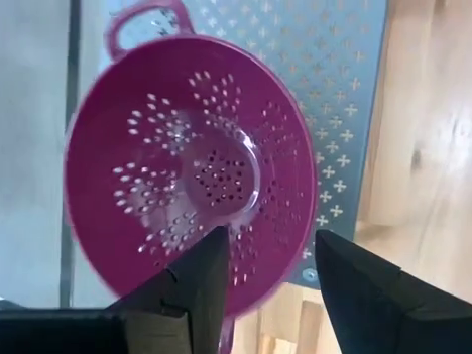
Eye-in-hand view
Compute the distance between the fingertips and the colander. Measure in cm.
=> It measures 14.0 cm.
